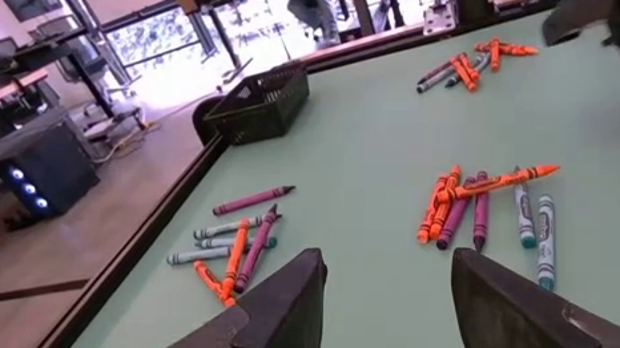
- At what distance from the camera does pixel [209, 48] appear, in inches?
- 157.2 in.
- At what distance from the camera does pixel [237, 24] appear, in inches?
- 145.8 in.
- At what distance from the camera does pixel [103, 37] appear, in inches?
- 168.9 in.
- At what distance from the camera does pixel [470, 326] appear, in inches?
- 3.5 in.
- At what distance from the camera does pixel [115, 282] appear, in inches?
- 16.5 in.
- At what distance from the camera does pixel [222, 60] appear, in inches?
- 160.7 in.
